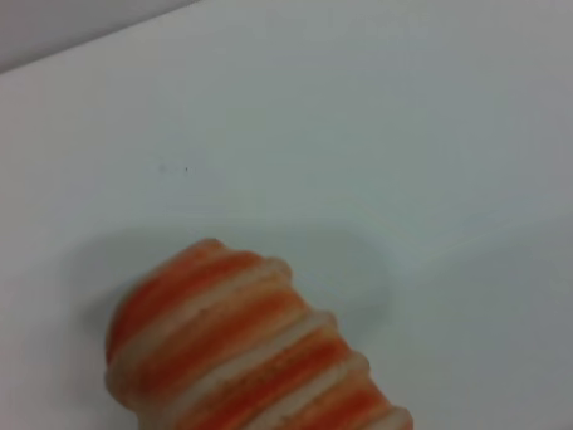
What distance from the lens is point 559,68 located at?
28.9cm

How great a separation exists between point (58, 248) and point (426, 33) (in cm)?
15.7

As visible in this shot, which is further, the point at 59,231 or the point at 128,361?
the point at 59,231

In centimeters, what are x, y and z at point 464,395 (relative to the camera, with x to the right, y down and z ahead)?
(5.4, 5.5, 23.4)

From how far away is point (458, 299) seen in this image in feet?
0.813

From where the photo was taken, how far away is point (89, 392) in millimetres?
232

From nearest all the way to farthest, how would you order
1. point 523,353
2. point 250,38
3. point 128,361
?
point 128,361 < point 523,353 < point 250,38

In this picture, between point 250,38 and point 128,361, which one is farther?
point 250,38

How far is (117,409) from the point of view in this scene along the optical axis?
0.754 feet

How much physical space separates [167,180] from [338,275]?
6.8cm

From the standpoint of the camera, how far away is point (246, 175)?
0.875 feet

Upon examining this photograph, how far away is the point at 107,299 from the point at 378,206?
0.315 feet

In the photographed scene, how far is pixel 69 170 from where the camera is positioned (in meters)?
0.266

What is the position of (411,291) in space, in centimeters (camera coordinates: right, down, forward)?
(4.0, 2.5, 24.9)

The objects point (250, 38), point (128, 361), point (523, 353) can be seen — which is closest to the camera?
point (128, 361)

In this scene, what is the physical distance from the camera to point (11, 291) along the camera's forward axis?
0.806ft

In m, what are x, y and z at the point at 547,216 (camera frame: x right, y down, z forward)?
(0.087, 0.001, 0.262)

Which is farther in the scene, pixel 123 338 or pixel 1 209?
pixel 1 209

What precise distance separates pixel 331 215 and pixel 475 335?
61mm

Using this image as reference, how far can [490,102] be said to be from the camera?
282mm

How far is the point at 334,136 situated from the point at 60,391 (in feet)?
0.416

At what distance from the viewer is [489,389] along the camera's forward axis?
23.5 centimetres

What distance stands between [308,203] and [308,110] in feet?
0.124
